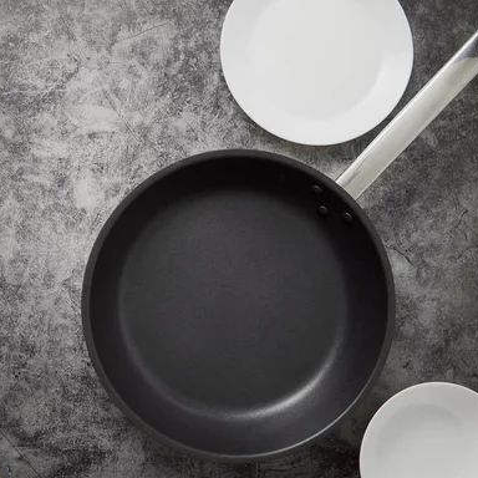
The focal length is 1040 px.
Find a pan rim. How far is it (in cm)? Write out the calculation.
Location: (131, 202)
Edge pixels: (93, 364), (380, 239)
Apparent span = sqrt((380 - 93)**2 + (364 - 239)**2) = 313 px
True span ~ 27.2 cm
Depth = focal length * true span / apparent span = 1040 * 27.2 / 313 = 90.4 cm
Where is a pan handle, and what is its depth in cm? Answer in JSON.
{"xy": [426, 106], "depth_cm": 92.1}
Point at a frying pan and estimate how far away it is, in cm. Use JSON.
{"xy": [254, 288], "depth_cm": 95.6}
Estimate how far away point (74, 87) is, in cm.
100.7
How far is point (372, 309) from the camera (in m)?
0.94
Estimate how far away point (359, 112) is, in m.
0.97
